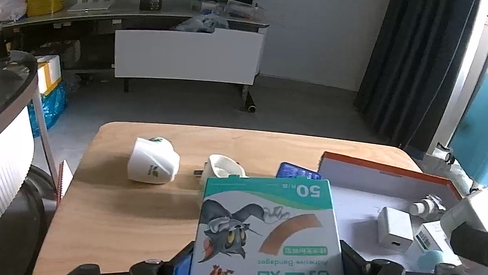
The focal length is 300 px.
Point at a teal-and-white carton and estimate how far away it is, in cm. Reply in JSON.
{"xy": [265, 267], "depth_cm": 11.8}
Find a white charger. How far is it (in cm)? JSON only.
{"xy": [395, 235], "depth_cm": 31.5}
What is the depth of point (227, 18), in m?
1.091
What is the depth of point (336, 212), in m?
0.365
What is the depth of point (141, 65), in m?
1.028
